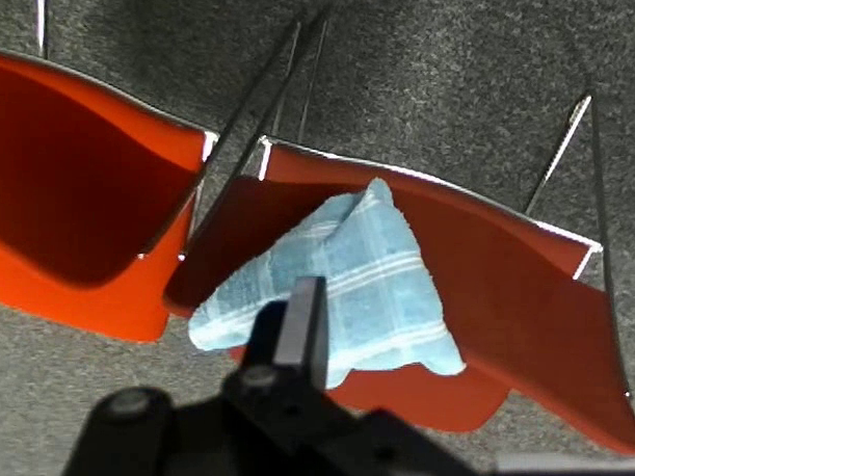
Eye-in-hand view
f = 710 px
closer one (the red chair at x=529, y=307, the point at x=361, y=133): The red chair at x=529, y=307.
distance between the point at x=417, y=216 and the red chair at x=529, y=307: 15 cm.
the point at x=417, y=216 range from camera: 77 cm.
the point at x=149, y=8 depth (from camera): 129 cm.
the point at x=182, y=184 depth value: 86 cm.
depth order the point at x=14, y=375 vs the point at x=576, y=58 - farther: The point at x=14, y=375.
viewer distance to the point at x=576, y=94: 120 cm.
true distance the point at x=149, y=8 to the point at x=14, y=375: 126 cm.
